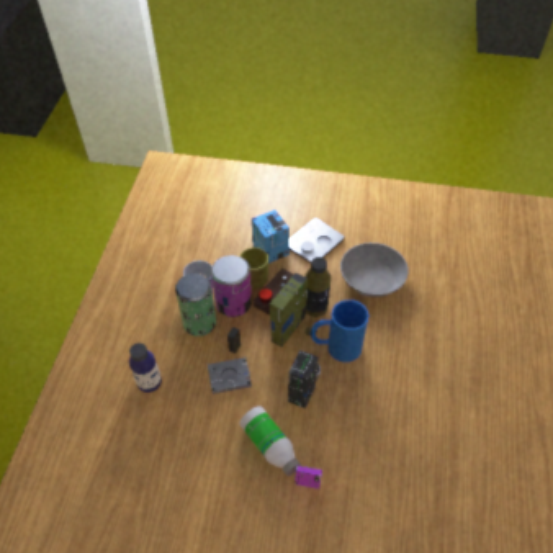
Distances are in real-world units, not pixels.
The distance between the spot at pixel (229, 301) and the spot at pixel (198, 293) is 9.0 centimeters.
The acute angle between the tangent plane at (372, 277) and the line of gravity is 90 deg.
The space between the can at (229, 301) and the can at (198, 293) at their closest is 1.3 centimeters.
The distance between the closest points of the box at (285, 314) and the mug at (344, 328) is 4.7 centimeters.
